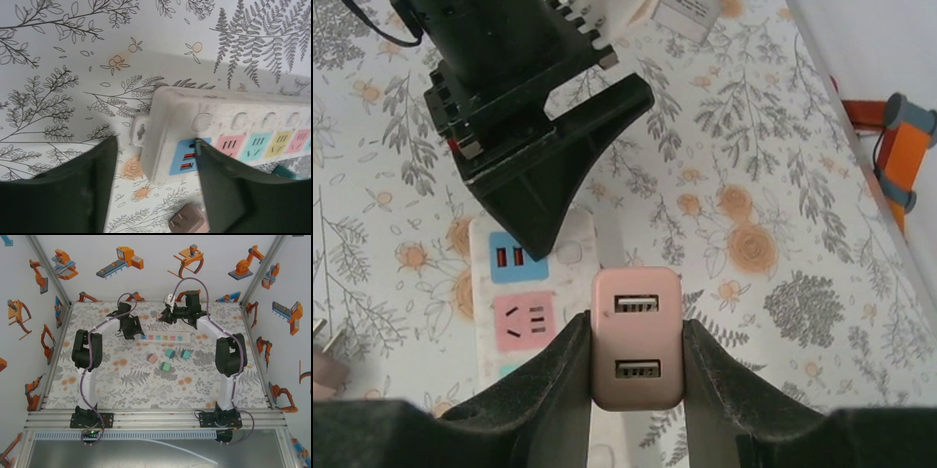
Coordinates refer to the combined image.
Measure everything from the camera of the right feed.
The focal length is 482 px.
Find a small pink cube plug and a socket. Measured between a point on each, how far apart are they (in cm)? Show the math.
Small pink cube plug: pixel (637, 304), depth: about 13.2 cm
Socket: pixel (523, 318), depth: about 28.3 cm
Offset in the image plane: about 7.2 cm
Depth offset = 28.3 - 13.2 = 15.1 cm
Distance = sqrt(offset in the image plane^2 + depth offset^2) = sqrt(7.2^2 + 15.1^2) = 16.7 cm
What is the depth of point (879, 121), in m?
0.438
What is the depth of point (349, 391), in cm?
27.7
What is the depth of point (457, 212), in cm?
33.2
